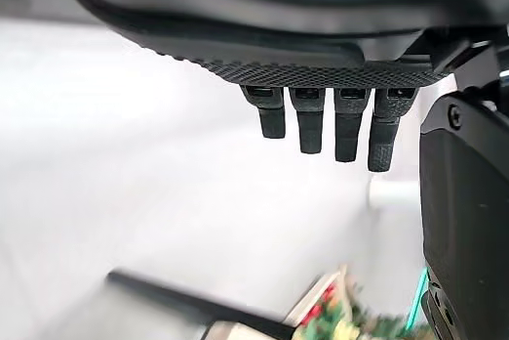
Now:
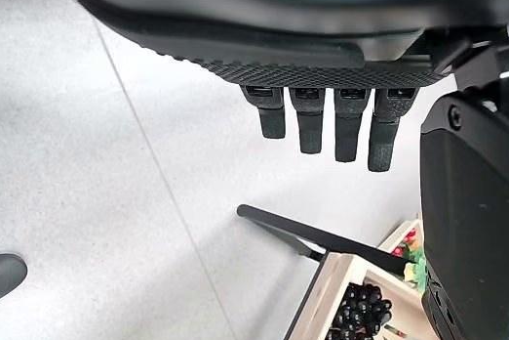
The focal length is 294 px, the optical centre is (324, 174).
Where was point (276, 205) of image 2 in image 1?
[165, 268]
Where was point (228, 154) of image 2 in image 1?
[102, 208]
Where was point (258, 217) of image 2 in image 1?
[137, 283]
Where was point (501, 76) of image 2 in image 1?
on the gripper
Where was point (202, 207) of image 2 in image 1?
[55, 275]
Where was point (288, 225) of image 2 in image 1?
[171, 291]
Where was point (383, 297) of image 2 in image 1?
out of view
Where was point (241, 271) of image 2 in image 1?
out of view
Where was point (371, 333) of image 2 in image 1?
out of view
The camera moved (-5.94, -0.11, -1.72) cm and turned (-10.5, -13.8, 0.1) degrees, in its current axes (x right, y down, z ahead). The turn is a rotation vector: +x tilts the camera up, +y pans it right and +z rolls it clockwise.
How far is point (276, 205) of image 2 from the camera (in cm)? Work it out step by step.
Same point in image 1: (165, 268)
Lens distortion: small
Without the rotation = (165, 268) rotated by (10.5, 13.8, -0.1) degrees = (252, 206)
Parallax in x = 252 - 276 = -24 px
Pixels from centre = 252 - 324 = -72 px
Depth = (focal length * move right - pixels from centre * move ahead) / parallax = (294 * (-5.94) - (-72) * (-1.72)) / (-24) = (-1746.36 - 123.84) / (-24) = -1870.2 / (-24) = 77.9 cm
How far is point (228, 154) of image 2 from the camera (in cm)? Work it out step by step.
Same point in image 1: (102, 208)
Lens distortion: small
Without the rotation = (102, 208) rotated by (10.5, 13.8, -0.1) degrees = (198, 153)
Parallax in x = 198 - 228 = -30 px
Pixels from centre = 198 - 324 = -126 px
Depth = (focal length * move right - pixels from centre * move ahead) / parallax = (294 * (-5.94) - (-126) * (-1.72)) / (-30) = (-1746.36 - 216.72) / (-30) = -1963.08 / (-30) = 65.4 cm
